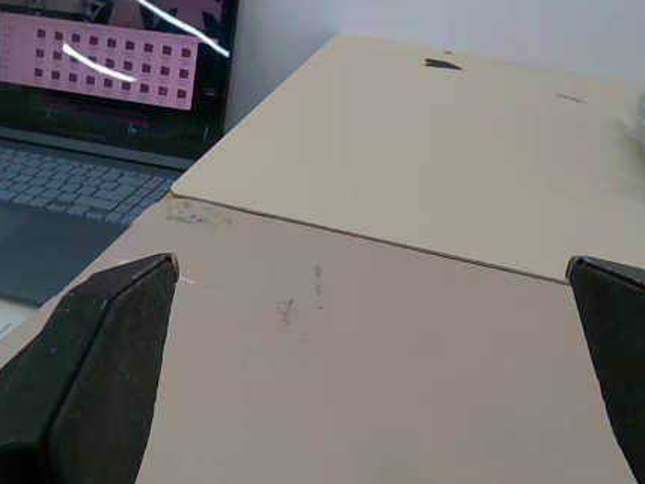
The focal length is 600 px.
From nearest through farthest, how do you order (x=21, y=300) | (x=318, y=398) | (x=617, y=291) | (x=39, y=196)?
(x=617, y=291) → (x=318, y=398) → (x=21, y=300) → (x=39, y=196)

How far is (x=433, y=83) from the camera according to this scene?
0.522 m

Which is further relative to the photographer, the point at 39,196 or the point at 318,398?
the point at 39,196

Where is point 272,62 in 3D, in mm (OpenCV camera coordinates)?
(-55, -197, 650)

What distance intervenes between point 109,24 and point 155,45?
0.057m

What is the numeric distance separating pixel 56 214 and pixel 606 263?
542 mm

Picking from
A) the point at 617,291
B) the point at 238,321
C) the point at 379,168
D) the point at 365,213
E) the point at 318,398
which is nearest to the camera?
the point at 617,291

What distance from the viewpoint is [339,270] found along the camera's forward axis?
0.859 feet

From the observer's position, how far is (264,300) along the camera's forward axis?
237 millimetres

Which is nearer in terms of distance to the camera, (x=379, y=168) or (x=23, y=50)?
(x=379, y=168)

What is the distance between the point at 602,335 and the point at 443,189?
25.3 centimetres

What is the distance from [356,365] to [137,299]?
5.37 inches

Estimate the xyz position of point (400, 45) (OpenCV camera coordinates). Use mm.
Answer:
(80, -202, 610)

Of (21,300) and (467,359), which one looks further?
(21,300)

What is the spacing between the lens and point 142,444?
0.085m

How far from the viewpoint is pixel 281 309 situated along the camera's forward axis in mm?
232

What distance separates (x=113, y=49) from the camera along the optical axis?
2.091ft

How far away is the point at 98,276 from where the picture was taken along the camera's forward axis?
84 mm

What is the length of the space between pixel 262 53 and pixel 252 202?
1.278ft

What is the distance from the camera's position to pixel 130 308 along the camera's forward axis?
80 millimetres

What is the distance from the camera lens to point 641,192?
36.4 cm

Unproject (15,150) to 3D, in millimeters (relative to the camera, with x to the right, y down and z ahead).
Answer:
(-342, -103, 659)

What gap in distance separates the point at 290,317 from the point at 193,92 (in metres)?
0.462
